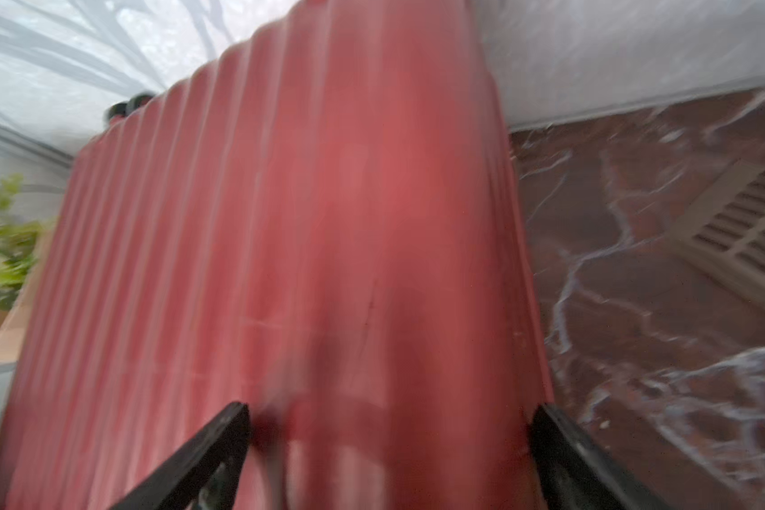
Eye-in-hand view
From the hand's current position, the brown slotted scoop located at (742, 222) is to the right.
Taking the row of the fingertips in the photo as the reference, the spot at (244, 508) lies below it.
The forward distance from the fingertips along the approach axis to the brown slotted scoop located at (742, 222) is 14.7 centimeters.
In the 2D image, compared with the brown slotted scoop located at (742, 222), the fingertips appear lower.
